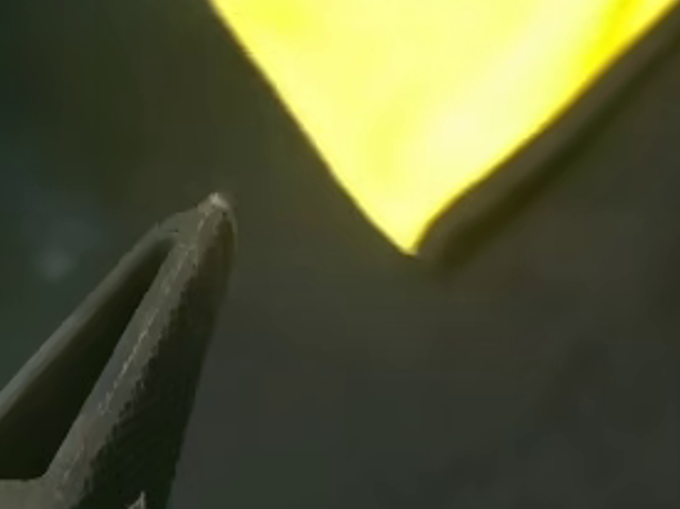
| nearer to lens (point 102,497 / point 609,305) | point 102,497 |
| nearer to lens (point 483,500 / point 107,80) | point 483,500 |
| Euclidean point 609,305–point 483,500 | 7cm |
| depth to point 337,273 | 26cm |
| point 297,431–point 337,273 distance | 5cm |
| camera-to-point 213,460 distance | 26cm |
